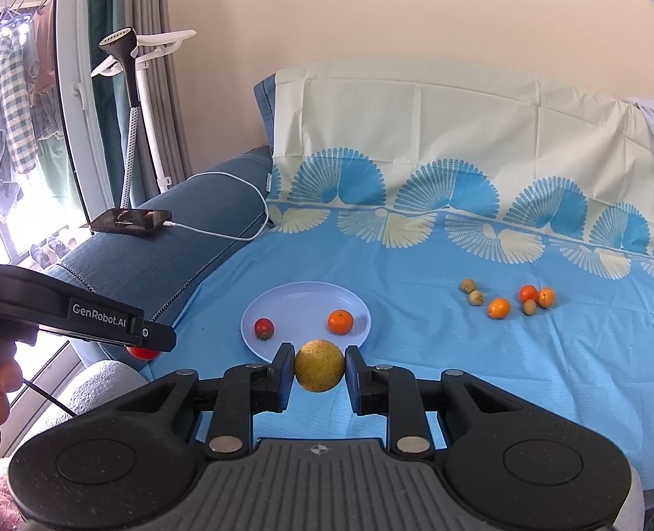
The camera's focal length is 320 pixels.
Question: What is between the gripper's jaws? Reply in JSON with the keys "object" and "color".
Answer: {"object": "round fruit", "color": "yellow"}

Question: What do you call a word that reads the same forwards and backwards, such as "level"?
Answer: A palindrome

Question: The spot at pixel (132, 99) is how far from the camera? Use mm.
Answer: 718

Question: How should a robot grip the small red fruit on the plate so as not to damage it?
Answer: Gently, with light pressure

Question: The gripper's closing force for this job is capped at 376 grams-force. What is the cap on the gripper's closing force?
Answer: The closing force is capped at 376 grams-force.

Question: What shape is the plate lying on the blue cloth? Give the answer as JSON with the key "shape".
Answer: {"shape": "round"}

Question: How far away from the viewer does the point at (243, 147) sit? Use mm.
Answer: 1077

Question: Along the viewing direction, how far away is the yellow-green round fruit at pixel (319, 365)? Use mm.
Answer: 116

